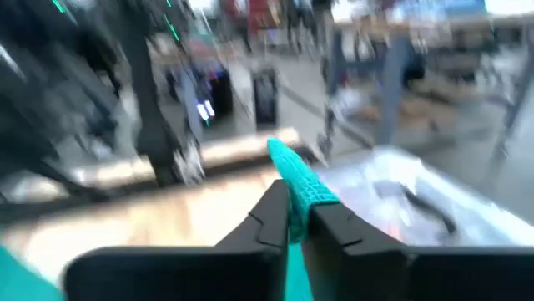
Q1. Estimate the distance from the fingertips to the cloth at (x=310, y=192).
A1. 0.021 m

